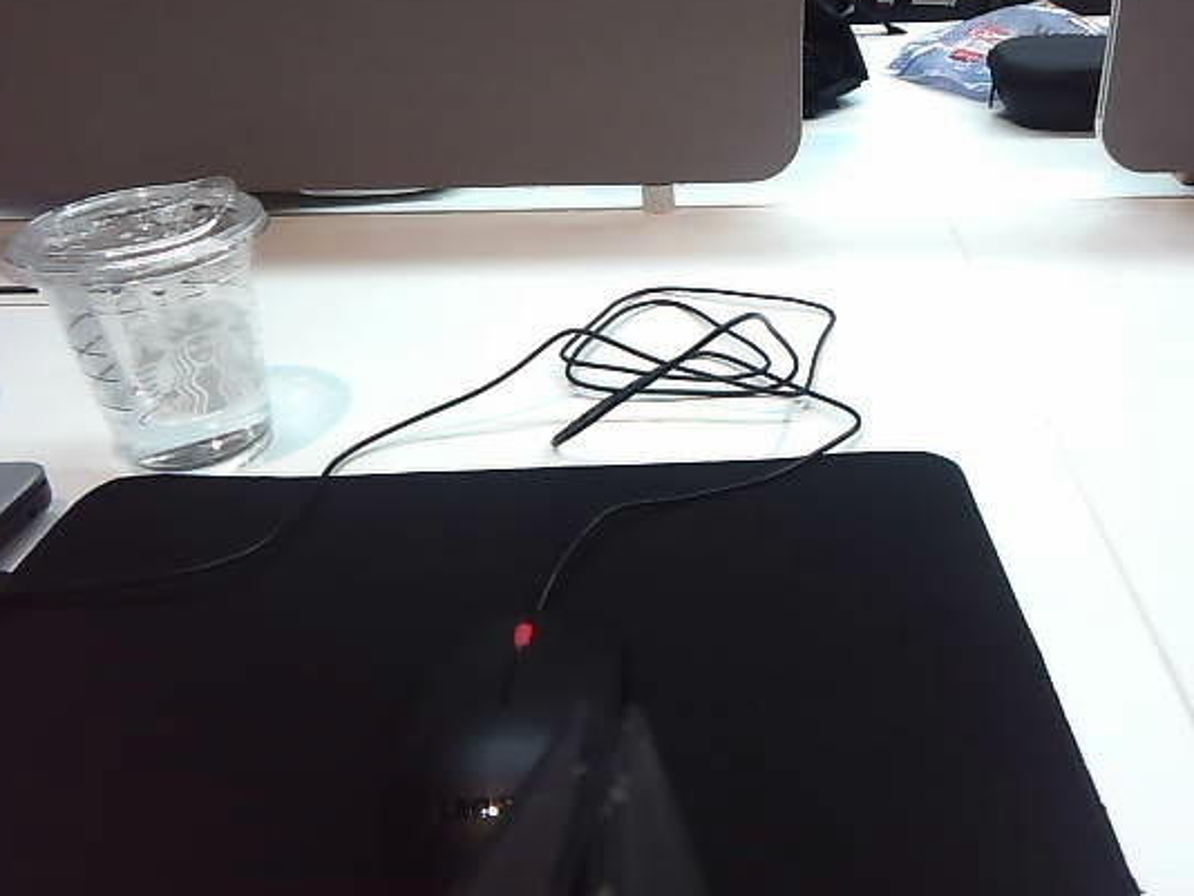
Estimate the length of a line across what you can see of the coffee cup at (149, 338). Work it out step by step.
Real span ≈ 12.1 cm
Edge pixels: (129, 191), (168, 470)
Apparent span = √((168 − 129)² + (470 − 191)²) = 282 px
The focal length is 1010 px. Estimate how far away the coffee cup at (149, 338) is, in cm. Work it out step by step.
Distance from the camera = focal length × real span / apparent span = 1010 × 12.1 / 282 = 43.3 cm
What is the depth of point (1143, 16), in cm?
68.3
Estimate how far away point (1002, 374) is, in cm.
51.1
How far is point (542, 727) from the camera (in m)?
0.269
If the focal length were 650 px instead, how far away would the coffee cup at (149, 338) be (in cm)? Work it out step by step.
Distance from the camera = focal length × real span / apparent span = 650 × 12.1 / 282 = 27.9 cm
